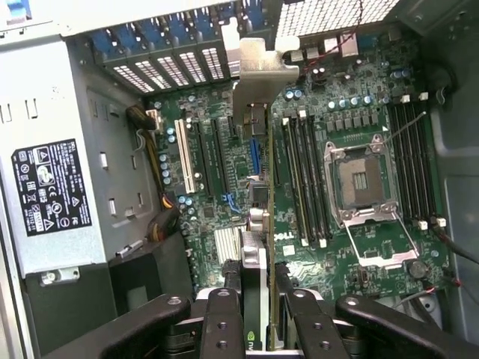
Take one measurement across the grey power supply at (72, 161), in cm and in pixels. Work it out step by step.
True size ≈ 16.5 cm
Edge pixels: (48, 43), (93, 262)
Size in pixels = √((93 − 48)² + (262 − 43)²) = 224 px
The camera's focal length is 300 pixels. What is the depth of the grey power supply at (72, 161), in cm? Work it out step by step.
Distance = focal length × true size / size in pixels = 300 × 16.5 / 224 = 22.1 cm
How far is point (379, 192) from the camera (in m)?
0.35
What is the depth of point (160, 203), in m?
0.35
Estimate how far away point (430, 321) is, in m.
0.37
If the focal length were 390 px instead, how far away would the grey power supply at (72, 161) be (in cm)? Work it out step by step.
Distance = focal length × true size / size in pixels = 390 × 16.5 / 224 = 28.7 cm
